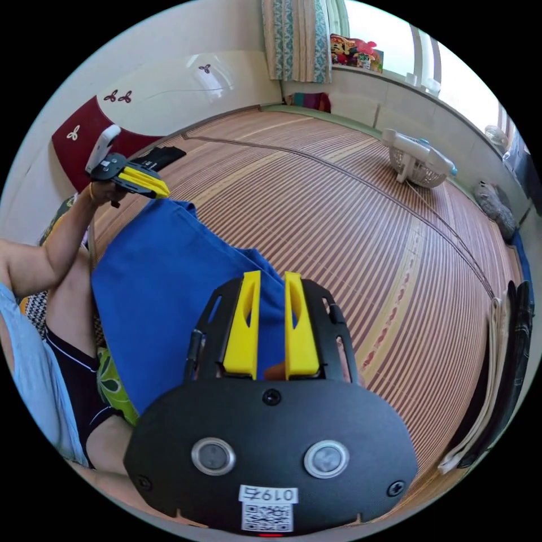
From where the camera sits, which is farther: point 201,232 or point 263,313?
point 201,232

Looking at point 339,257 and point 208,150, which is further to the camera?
point 208,150

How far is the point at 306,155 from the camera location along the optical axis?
0.530 m

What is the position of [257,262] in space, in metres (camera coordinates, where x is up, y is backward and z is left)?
(0.024, -0.297, 0.025)

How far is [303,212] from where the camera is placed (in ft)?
1.252

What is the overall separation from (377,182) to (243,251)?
582mm

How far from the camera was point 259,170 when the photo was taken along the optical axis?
0.481 meters

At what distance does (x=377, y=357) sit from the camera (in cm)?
22.1

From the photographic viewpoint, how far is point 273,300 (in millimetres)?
273

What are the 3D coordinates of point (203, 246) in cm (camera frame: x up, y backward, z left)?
(6.6, -34.1, 15.4)

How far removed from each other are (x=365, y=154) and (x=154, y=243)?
1.005 m

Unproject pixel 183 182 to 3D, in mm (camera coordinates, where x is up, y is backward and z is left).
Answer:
(367, -507, 343)

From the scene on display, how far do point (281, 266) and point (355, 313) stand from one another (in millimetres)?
170

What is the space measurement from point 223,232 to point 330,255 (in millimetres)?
254

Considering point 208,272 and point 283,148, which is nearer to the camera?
point 208,272

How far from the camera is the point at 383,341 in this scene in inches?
9.09

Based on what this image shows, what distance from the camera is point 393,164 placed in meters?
0.534

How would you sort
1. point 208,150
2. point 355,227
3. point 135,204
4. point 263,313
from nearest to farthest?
1. point 263,313
2. point 355,227
3. point 135,204
4. point 208,150

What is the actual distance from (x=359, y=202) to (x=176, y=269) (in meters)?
0.523

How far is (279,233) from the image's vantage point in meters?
0.355

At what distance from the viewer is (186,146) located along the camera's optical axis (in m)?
0.802

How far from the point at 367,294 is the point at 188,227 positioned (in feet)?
1.463

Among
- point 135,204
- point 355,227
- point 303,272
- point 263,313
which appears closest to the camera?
point 263,313
